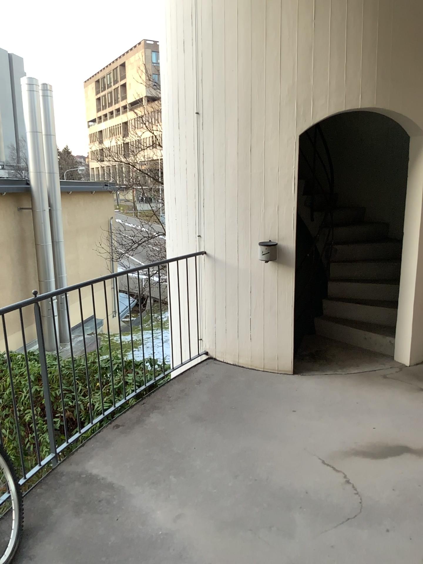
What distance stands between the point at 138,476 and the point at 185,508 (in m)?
0.39

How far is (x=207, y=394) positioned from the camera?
3.65 m

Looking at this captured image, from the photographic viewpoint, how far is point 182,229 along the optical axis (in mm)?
4430

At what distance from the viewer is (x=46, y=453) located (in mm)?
2727

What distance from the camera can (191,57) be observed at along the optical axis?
407 cm

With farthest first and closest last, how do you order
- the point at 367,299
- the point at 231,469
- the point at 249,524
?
the point at 367,299, the point at 231,469, the point at 249,524

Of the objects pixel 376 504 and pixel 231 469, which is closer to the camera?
pixel 376 504

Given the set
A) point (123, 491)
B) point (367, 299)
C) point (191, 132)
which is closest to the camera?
point (123, 491)

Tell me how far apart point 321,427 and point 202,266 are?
182cm

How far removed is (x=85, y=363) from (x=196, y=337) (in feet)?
5.67

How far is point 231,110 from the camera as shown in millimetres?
3836

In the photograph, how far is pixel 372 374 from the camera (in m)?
4.00

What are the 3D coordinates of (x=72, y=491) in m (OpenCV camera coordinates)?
(-0.74, 1.15, 2.49)

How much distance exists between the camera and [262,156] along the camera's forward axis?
3.79 meters

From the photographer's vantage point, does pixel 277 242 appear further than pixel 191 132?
No

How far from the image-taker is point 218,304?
13.9 ft

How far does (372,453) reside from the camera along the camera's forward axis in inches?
112

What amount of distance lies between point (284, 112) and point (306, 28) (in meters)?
0.62

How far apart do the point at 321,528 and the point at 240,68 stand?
3.26 m

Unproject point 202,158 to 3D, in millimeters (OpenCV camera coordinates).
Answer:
(-70, -1036, 4129)

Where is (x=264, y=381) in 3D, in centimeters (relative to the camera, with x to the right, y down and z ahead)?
(45, 88, 389)

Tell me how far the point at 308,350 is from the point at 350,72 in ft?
8.29

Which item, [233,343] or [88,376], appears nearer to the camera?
[88,376]
